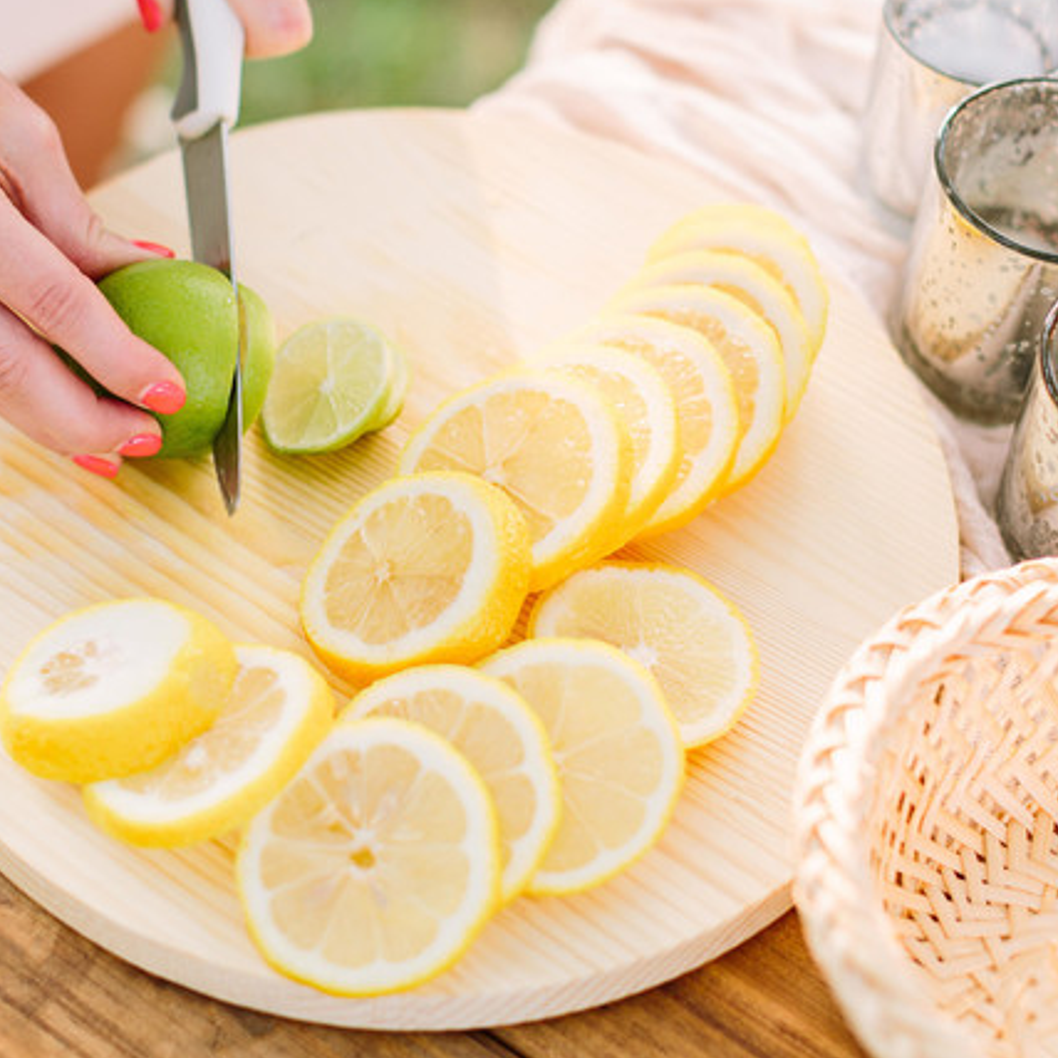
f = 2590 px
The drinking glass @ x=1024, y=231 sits 0.668 meters from the camera.
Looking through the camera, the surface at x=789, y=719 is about 0.609 meters away.
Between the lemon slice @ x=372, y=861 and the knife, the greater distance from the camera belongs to the knife.
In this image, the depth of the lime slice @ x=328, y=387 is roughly 0.659 meters.
